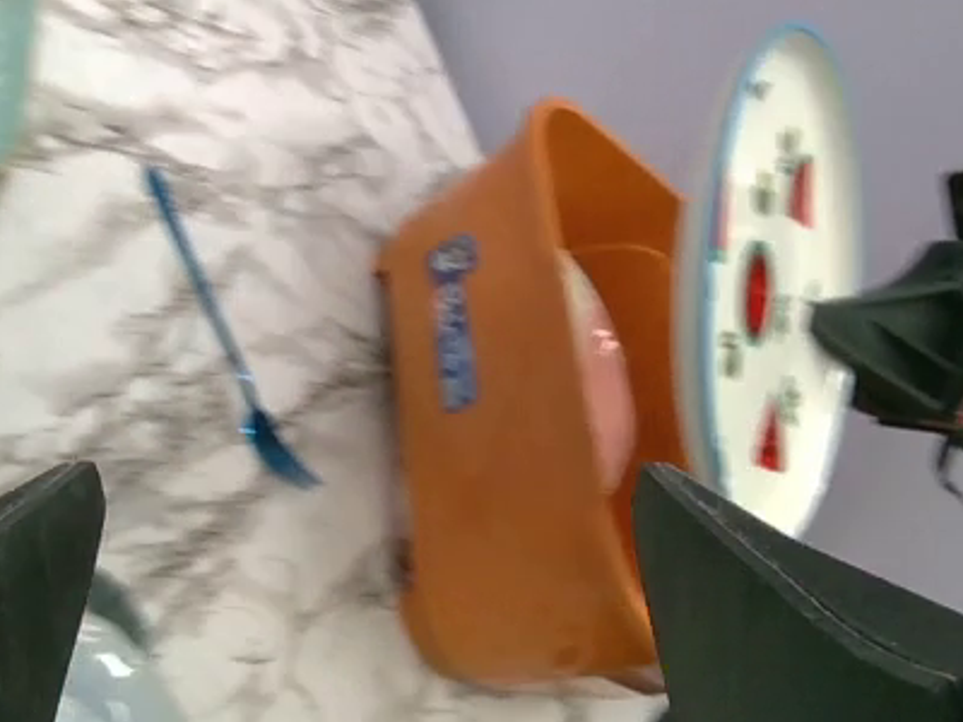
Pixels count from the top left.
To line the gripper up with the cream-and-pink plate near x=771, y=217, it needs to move 6.1in right.
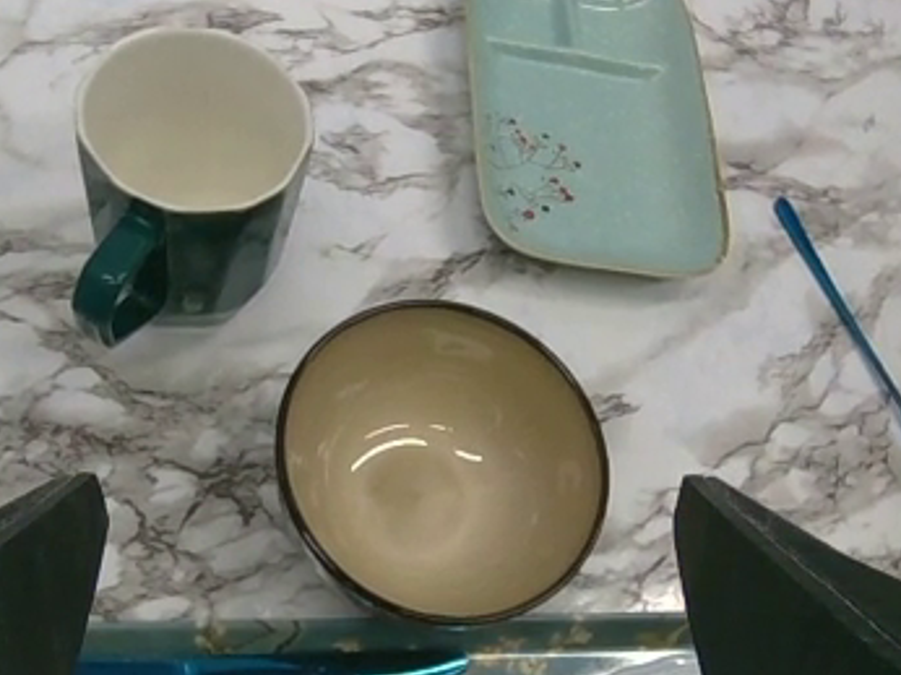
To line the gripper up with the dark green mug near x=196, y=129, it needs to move 3.2in left.
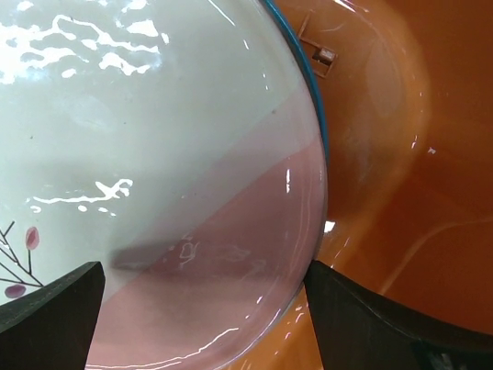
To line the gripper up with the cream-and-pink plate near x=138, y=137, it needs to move 0.9in left.
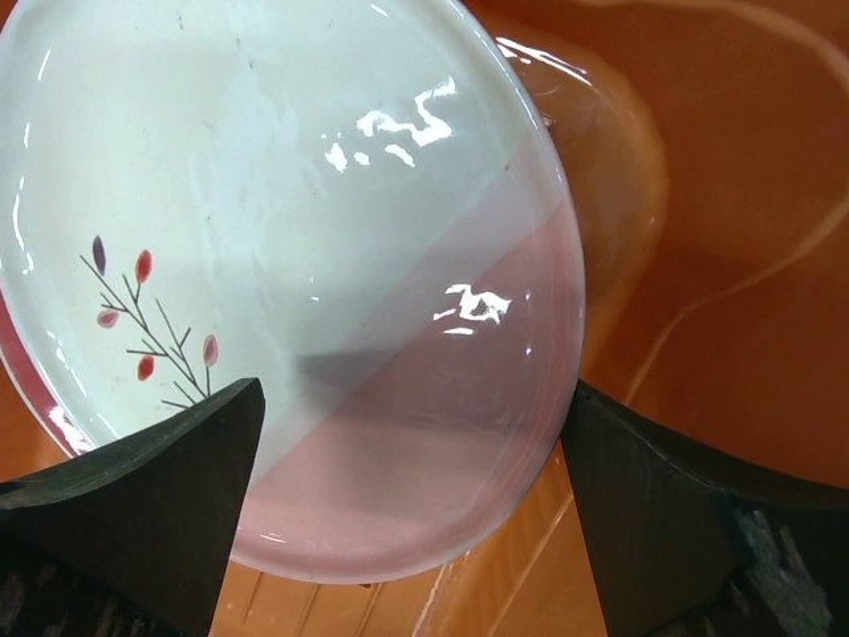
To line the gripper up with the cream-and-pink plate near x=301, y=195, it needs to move 1.0in left.
